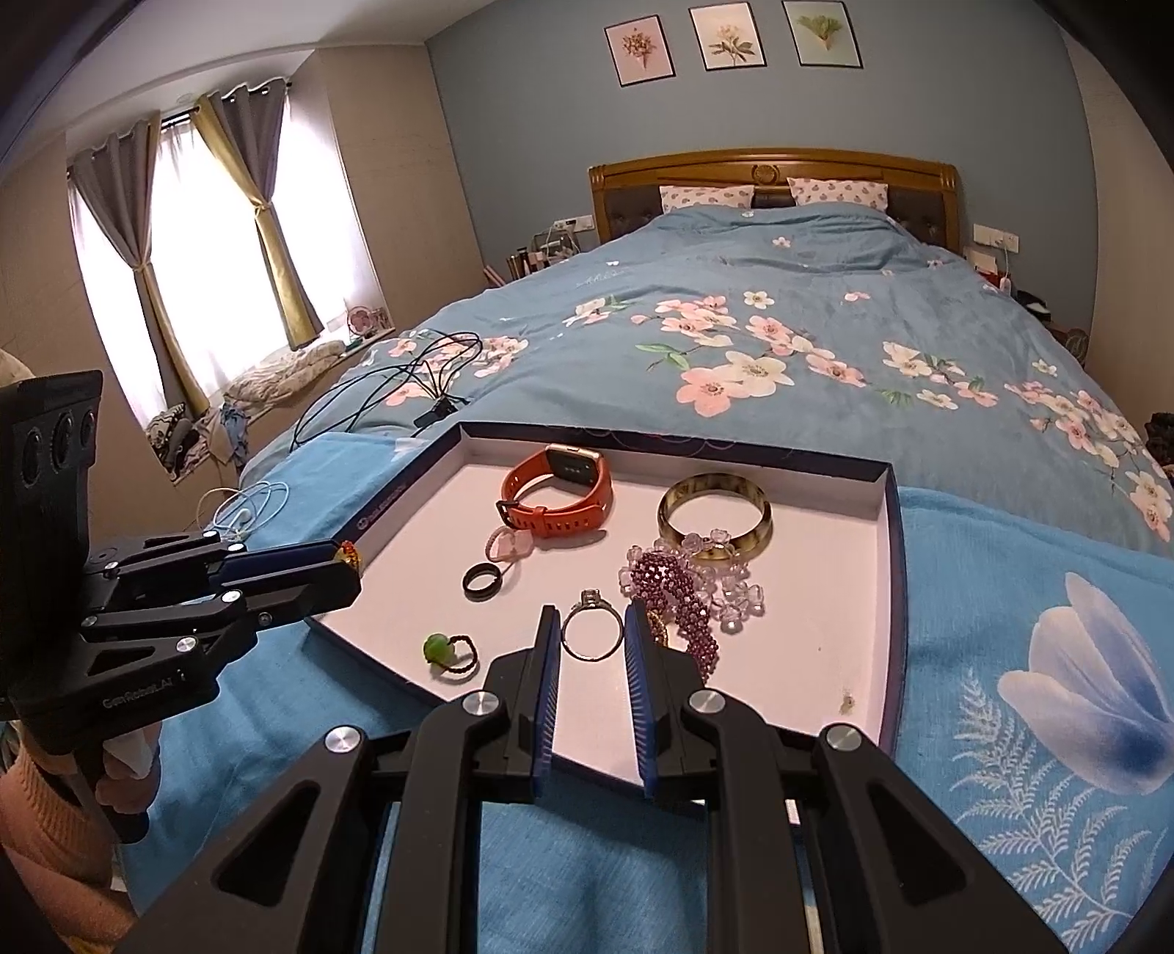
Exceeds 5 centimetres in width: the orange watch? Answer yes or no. yes
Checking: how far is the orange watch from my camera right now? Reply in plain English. The camera depth at the orange watch is 27.6 centimetres.
